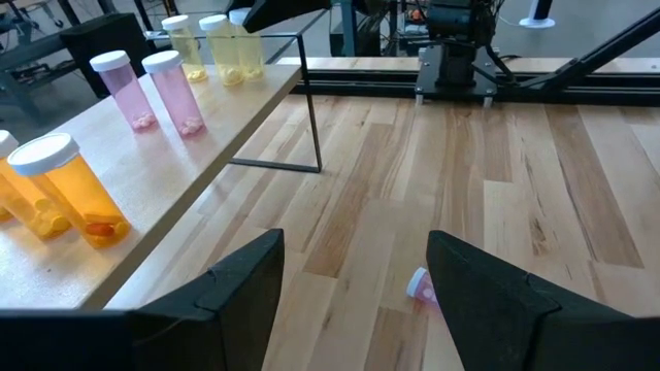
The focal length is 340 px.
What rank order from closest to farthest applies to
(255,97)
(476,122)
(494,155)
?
(255,97), (494,155), (476,122)

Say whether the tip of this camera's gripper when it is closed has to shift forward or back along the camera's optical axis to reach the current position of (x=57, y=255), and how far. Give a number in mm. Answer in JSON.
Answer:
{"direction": "forward", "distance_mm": 77}

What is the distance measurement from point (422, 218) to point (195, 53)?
0.974 ft

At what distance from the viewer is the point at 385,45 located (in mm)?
2293

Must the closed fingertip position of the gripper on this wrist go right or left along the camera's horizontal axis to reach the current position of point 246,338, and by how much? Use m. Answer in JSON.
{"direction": "left", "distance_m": 0.028}

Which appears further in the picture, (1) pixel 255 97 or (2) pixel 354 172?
(2) pixel 354 172

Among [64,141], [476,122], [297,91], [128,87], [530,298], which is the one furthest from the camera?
[297,91]

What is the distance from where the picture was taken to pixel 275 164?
47.6cm

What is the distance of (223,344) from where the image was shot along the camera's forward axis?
0.06 metres

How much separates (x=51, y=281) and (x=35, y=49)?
3.46 meters

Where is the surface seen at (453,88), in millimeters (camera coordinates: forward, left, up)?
(533, -193, 160)

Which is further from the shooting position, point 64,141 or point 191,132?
point 191,132

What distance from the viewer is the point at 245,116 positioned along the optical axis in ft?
0.93

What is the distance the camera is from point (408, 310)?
29.1 cm

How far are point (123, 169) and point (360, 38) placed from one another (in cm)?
170.2

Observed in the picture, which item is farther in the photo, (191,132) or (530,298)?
(191,132)

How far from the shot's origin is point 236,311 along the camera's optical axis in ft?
0.21

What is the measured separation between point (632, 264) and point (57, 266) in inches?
17.11

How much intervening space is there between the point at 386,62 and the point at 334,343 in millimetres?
572

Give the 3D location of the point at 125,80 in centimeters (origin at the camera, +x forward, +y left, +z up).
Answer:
(26.7, 16.7, 8.7)

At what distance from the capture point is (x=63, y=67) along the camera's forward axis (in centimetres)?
283.9

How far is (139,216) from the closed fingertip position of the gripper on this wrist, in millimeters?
158

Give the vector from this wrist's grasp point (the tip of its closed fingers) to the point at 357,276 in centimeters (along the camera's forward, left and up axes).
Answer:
(21.4, -1.4, -6.6)

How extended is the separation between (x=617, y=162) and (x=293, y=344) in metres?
0.42

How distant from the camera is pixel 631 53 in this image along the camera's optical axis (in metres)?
0.58

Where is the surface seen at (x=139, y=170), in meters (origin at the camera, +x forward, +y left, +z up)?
(0.241, 0.140, 0.013)

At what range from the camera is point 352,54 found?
169.0cm
